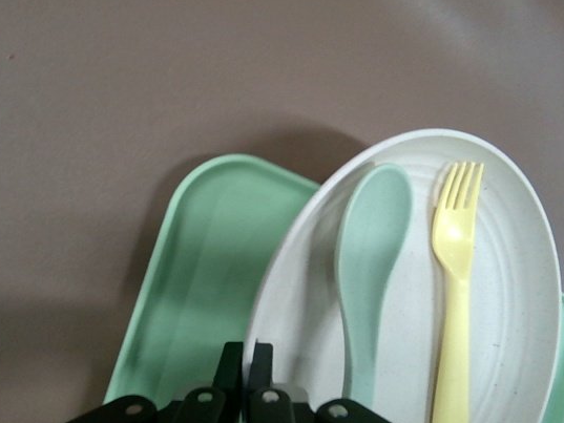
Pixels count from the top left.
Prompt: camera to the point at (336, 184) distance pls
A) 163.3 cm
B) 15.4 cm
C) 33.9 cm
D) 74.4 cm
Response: B

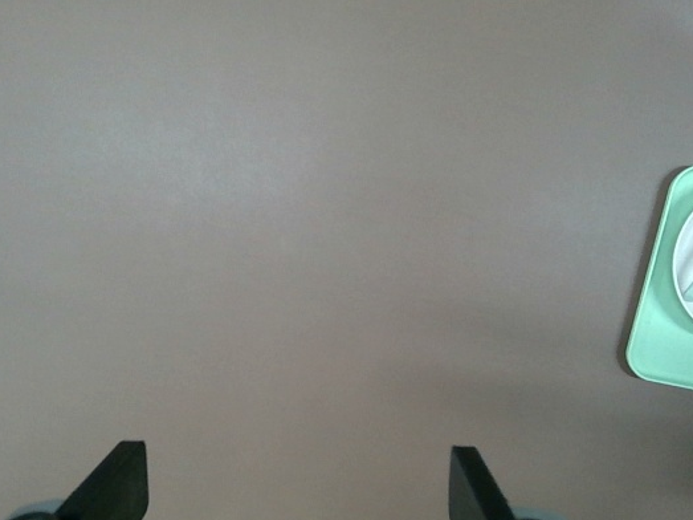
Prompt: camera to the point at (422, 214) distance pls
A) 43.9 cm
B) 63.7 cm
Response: B

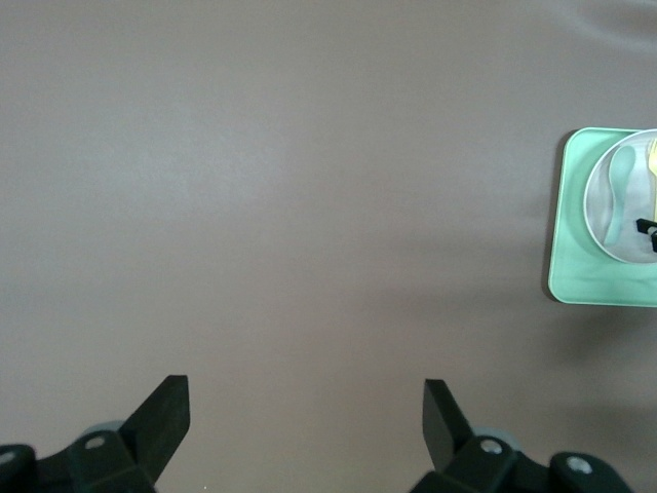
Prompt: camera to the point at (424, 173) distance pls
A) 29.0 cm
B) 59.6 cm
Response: B

